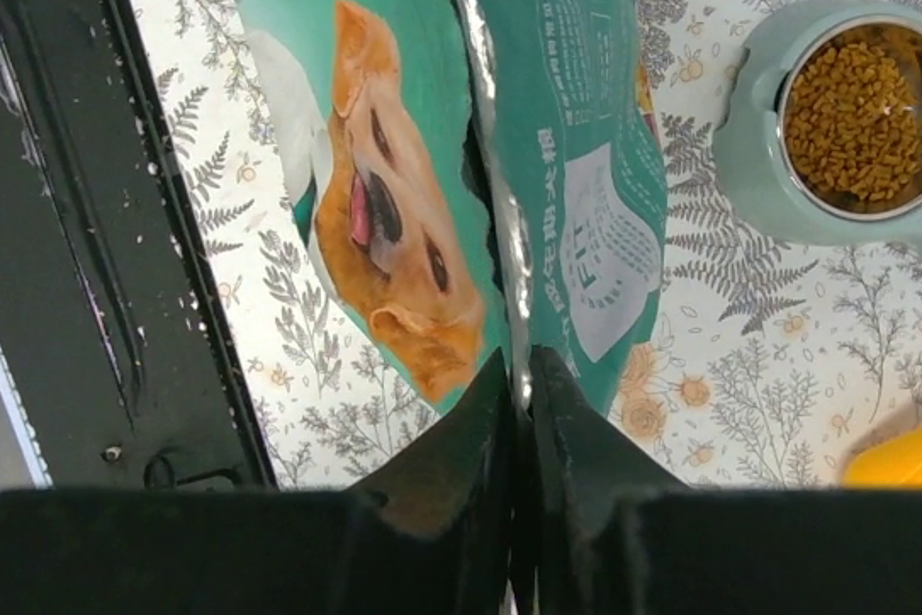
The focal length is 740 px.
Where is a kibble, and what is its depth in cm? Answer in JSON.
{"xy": [849, 124], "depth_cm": 45.4}
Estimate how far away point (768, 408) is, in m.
0.50
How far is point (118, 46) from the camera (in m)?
0.43
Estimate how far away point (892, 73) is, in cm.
45.2
